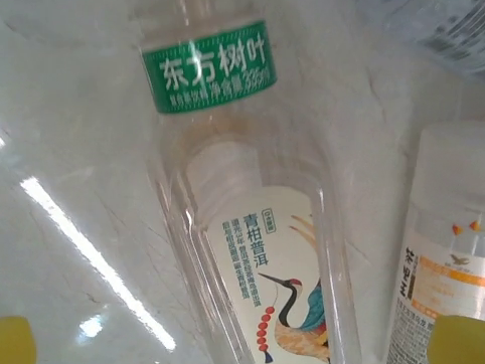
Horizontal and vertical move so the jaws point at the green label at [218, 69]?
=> 0.3 cm left / 5.4 cm up
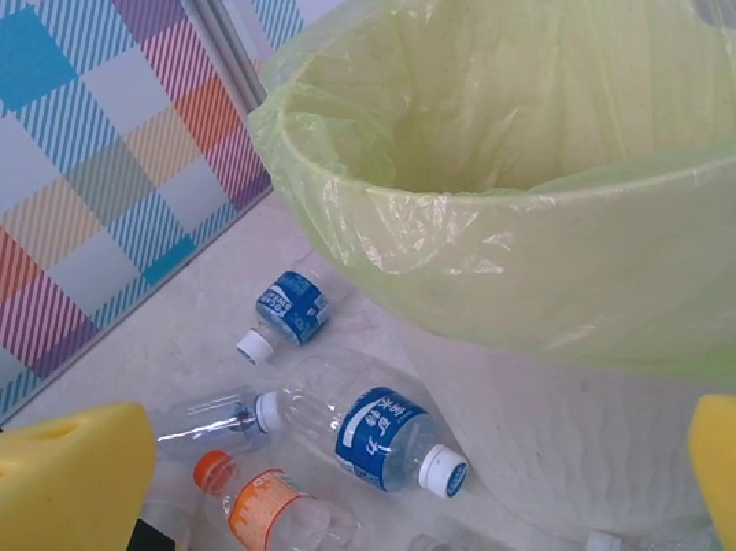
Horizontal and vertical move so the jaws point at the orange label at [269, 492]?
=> 9.9 cm left / 25.6 cm down
